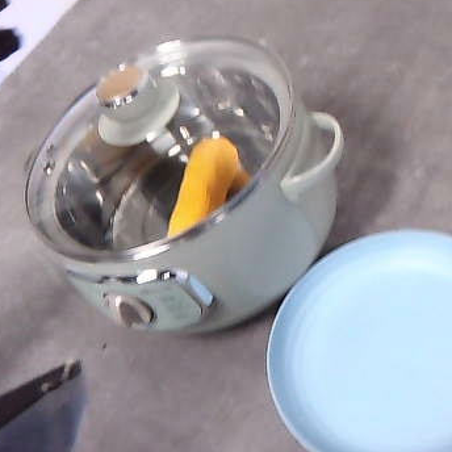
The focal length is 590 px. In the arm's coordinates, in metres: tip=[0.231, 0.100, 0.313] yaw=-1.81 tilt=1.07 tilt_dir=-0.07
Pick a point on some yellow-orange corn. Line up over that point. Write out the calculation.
Yellow-orange corn: at (204, 184)
Spot straight below the gripper: below the picture
Error right in the picture ≈ -0.142 m
Error up in the picture ≈ 0.305 m
Picture right, in the arm's axes = (cos(yaw), sin(yaw)) = (cos(-1.81), sin(-1.81)) = (-0.237, -0.972)
Picture up, in the arm's axes = (-sin(yaw), cos(yaw)) = (0.972, -0.237)
Move = error right × picture right + error up × picture up = -0.142 × (-0.237, -0.972) + 0.305 × (0.972, -0.237) = (0.330, 0.066) m
Goal = tip + move = (0.231, 0.100) + (0.330, 0.066) = (0.561, 0.166) m
Distance to move = √(0.330² + 0.066²) = 0.337 m
Lined up before the move (within 0.02 m)? 0.337 ≥ 0.02, so no
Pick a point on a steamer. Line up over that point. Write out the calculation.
Steamer: at (247, 251)
Spot straight below the gripper: below the picture
Error right in the picture ≈ -0.095 m
Error up in the picture ≈ 0.216 m
Picture right, in the arm's axes = (cos(yaw), sin(yaw)) = (cos(-1.81), sin(-1.81)) = (-0.237, -0.972)
Picture up, in the arm's axes = (-sin(yaw), cos(yaw)) = (0.972, -0.237)
Move = error right × picture right + error up × picture up = -0.095 × (-0.237, -0.972) + 0.216 × (0.972, -0.237) = (0.232, 0.041) m
Goal = tip + move = (0.231, 0.100) + (0.232, 0.041) = (0.463, 0.141) m
Distance to move = √(0.232² + 0.041²) = 0.236 m
Lined up before the move (within 0.02 m)? 0.236 ≥ 0.02, so no
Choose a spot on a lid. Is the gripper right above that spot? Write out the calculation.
Lid: at (234, 95)
Spot straight below the gripper: below the picture
Error right in the picture ≈ -0.112 m
Error up in the picture ≈ 0.387 m
Picture right, in the arm's axes = (cos(yaw), sin(yaw)) = (cos(-1.81), sin(-1.81)) = (-0.237, -0.972)
Picture up, in the arm's axes = (-sin(yaw), cos(yaw)) = (0.972, -0.237)
Move = error right × picture right + error up × picture up = -0.112 × (-0.237, -0.972) + 0.387 × (0.972, -0.237) = (0.403, 0.017) m
Goal = tip + move = (0.231, 0.100) + (0.403, 0.017) = (0.634, 0.117) m
Distance to move = √(0.403² + 0.017²) = 0.403 m
Lined up (within 0.02 m)? 0.403 ≥ 0.02, so no
